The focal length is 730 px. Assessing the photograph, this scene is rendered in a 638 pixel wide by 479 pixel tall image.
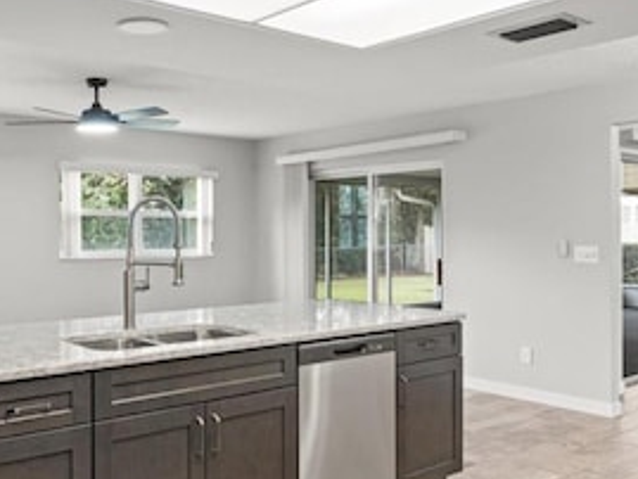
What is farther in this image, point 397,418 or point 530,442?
point 530,442

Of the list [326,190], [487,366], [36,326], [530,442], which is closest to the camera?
[36,326]

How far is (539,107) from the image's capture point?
5.96 meters

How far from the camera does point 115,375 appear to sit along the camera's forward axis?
2378mm

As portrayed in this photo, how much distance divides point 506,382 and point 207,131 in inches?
146

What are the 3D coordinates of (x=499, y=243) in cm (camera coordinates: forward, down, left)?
(622, 3, -141)

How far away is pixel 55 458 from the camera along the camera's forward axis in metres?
2.22

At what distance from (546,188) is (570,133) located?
1.42 ft

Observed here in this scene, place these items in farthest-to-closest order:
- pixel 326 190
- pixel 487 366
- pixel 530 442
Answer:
1. pixel 326 190
2. pixel 487 366
3. pixel 530 442

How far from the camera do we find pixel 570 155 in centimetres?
579

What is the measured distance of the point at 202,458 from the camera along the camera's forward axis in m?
2.66

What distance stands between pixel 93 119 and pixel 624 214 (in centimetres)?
478

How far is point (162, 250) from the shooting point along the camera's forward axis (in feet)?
24.8

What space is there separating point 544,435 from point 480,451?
0.63 m

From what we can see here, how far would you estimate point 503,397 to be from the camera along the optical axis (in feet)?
20.1

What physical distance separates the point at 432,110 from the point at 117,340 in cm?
438

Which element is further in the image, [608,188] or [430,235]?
[430,235]

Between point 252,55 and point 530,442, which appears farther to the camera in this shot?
point 530,442

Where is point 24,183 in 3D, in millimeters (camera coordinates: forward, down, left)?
(6272, -504, 2657)

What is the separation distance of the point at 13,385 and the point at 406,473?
206 cm

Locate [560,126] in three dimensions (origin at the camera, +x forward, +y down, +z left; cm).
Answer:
(584, -84, -176)

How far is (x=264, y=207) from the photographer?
323 inches

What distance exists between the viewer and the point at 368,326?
10.9 ft
